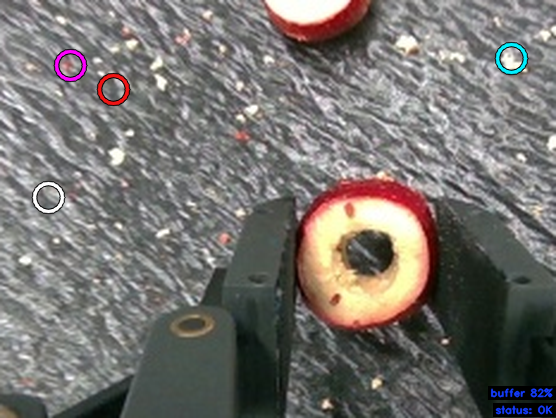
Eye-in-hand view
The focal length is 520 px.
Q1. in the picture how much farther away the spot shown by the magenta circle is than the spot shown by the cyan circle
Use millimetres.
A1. 37 millimetres

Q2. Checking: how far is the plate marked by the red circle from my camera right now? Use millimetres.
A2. 157 millimetres

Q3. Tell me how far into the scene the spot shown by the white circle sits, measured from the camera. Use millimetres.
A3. 157 millimetres

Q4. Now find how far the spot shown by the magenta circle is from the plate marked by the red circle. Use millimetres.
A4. 15 millimetres

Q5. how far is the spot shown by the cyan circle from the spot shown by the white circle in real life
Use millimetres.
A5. 133 millimetres

